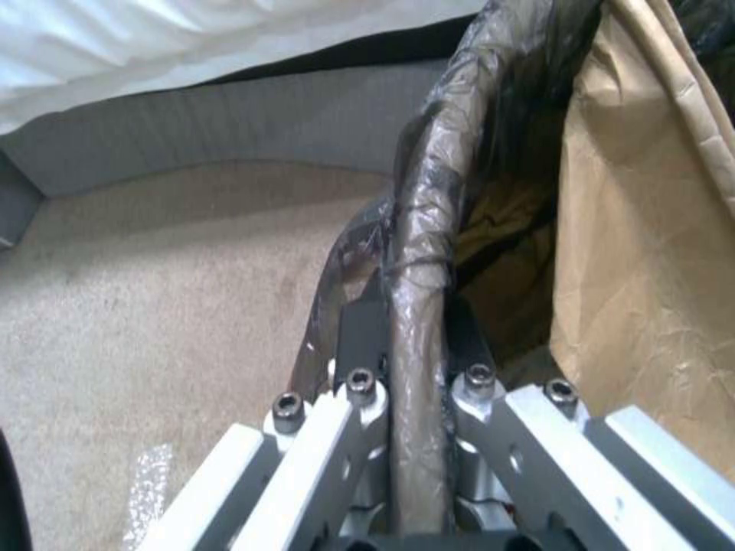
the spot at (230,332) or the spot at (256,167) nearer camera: the spot at (230,332)
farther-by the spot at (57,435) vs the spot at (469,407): 444 mm
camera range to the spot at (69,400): 561 mm
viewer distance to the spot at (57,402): 560 mm
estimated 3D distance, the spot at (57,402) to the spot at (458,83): 692 mm
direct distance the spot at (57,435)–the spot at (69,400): 39 mm
